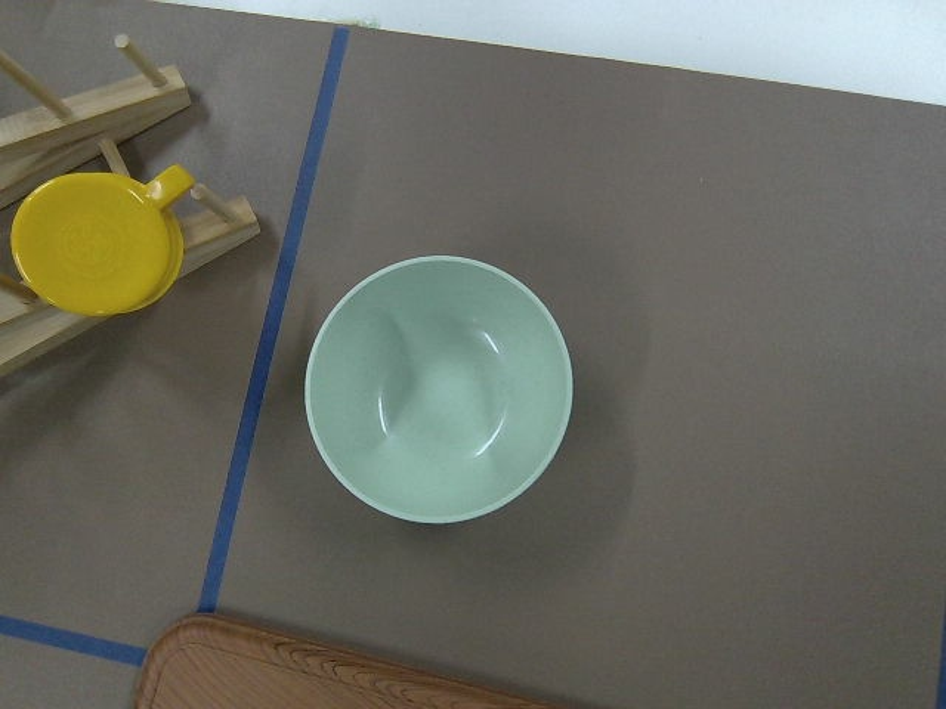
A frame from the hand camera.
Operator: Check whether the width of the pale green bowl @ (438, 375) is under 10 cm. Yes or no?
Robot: no
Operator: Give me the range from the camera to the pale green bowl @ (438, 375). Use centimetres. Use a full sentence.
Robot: The camera sees the pale green bowl @ (438, 375) at a depth of 39.2 cm.
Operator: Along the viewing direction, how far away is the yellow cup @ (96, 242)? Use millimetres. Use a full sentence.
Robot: Seen from the camera, the yellow cup @ (96, 242) lies at a depth of 320 mm.
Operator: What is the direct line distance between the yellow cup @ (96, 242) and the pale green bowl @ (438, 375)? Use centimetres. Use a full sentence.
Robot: The yellow cup @ (96, 242) and the pale green bowl @ (438, 375) sit about 18.3 cm from each other.
